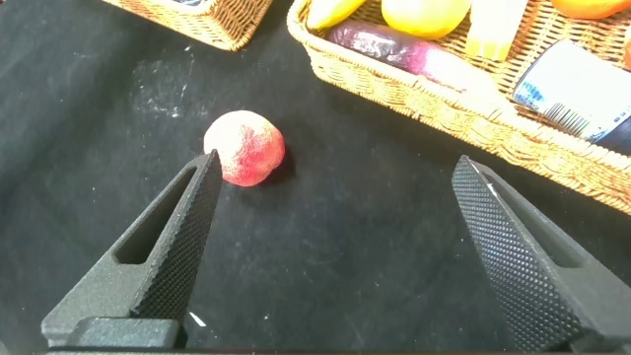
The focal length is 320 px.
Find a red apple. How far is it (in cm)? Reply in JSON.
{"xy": [244, 137], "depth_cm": 26.9}
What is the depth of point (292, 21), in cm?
27.3
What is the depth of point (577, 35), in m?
0.26
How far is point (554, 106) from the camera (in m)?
0.21
